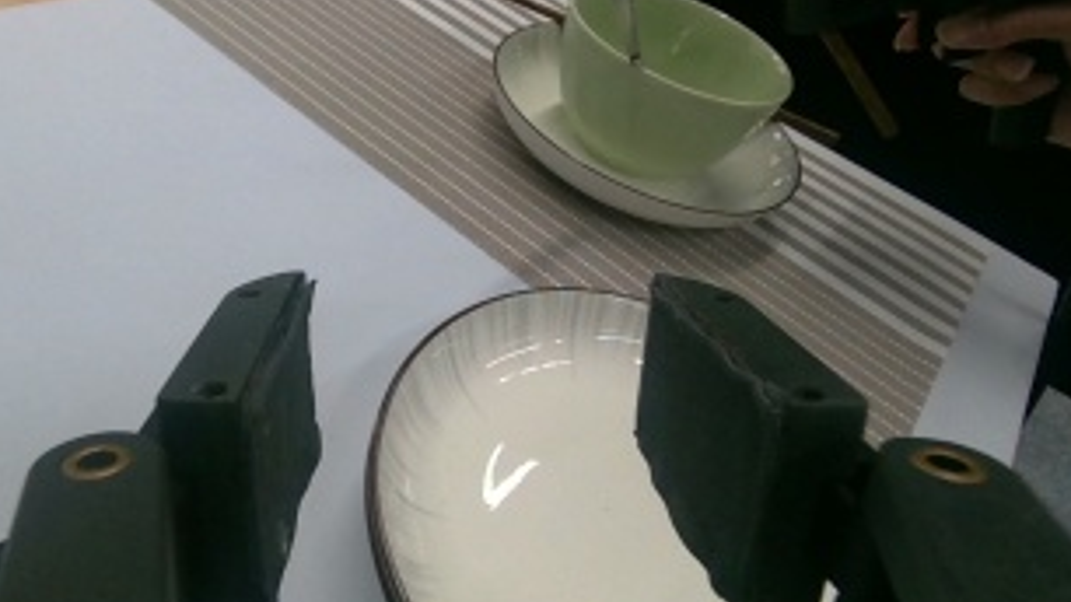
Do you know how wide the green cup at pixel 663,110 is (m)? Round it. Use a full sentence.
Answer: The width of the green cup at pixel 663,110 is 0.10 meters.
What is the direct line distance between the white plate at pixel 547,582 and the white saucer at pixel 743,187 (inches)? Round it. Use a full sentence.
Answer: From the white plate at pixel 547,582 to the white saucer at pixel 743,187 it is 11 inches.
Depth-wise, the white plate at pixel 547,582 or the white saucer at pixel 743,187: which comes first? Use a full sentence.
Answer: For the white plate at pixel 547,582 versus the white saucer at pixel 743,187, closer to the camera is the white plate.
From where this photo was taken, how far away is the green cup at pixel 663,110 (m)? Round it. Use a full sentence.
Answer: The green cup at pixel 663,110 lies at roughly 0.36 meters from the camera.
